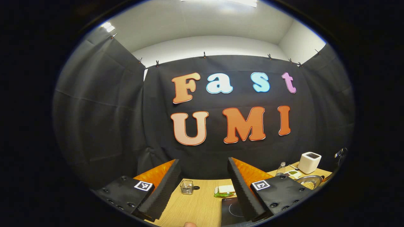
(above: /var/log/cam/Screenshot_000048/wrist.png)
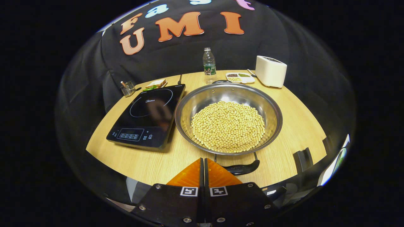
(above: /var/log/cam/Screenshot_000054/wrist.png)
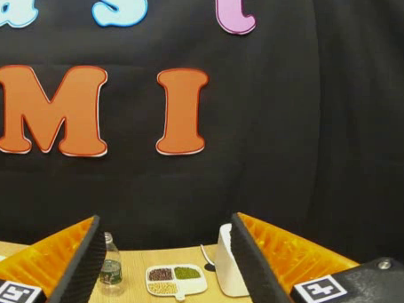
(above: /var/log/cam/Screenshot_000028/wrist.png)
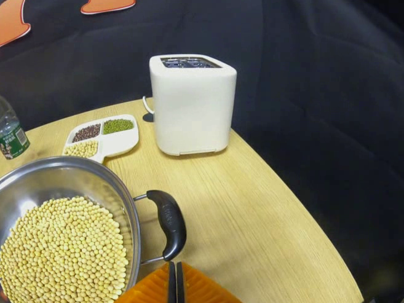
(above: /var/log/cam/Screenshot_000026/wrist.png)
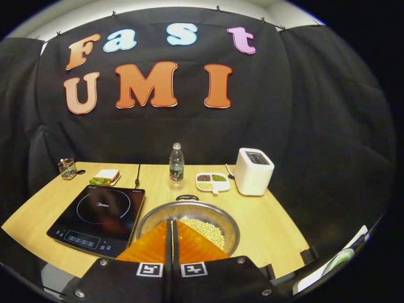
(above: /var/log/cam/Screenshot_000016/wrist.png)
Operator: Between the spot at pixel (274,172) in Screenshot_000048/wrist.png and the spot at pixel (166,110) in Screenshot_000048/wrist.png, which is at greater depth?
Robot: The spot at pixel (166,110) in Screenshot_000048/wrist.png
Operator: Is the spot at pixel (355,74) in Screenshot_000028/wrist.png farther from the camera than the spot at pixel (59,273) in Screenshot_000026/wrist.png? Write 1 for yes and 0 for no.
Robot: 1
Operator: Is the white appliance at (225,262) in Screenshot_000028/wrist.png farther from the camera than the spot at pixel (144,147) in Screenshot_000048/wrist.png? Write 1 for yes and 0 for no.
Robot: 0
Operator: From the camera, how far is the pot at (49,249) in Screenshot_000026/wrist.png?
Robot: 15 cm
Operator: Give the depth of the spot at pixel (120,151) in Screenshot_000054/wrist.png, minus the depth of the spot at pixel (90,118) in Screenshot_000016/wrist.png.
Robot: -50 cm
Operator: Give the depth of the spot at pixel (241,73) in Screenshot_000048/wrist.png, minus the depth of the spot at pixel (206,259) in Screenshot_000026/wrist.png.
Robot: 66 cm
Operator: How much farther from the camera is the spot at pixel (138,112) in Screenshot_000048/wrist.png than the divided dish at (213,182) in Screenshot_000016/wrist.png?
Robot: 14 cm
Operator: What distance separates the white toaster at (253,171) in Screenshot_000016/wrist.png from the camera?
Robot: 54 cm
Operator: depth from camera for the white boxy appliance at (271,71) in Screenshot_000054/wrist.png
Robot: 34 cm
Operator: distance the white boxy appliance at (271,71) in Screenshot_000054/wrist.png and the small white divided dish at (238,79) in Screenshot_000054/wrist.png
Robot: 18 cm
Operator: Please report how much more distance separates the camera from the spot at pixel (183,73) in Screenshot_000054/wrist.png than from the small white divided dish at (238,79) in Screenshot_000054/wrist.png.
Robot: 27 cm
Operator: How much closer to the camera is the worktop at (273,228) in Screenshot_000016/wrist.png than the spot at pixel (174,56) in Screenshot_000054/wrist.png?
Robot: 22 cm
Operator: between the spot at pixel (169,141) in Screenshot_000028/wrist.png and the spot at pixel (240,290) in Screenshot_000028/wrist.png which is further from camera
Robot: The spot at pixel (169,141) in Screenshot_000028/wrist.png
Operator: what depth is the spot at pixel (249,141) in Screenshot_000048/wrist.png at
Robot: 70 cm
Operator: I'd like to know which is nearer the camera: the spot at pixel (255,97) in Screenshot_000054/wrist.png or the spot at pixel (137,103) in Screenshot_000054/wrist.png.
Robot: The spot at pixel (255,97) in Screenshot_000054/wrist.png
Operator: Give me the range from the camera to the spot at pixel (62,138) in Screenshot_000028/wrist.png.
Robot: 76 cm
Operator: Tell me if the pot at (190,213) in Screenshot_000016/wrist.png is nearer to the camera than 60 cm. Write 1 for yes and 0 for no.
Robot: 1
